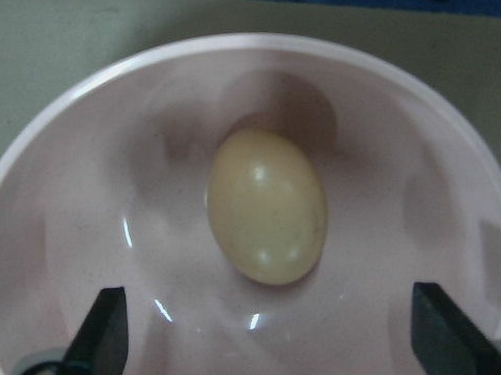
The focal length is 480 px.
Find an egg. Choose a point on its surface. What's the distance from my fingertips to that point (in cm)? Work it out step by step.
Where the fingertips would meet: at (266, 300), depth ≈ 16.0 cm
Egg: at (267, 206), depth ≈ 16.0 cm
Ahead = object depth − fingertip depth = 16.0 − 16.0 = 0.0 cm
Right of the fingertips ≈ 0.0 cm
Down from the fingertips ≈ -3.1 cm
Straight-line distance = √(ahead² + right² + down²) = √(0.0² + 0.0² + (-3.1)²) = 3.1 cm
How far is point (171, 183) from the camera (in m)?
0.187
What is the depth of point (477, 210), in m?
0.144
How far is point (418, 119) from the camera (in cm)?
14.5
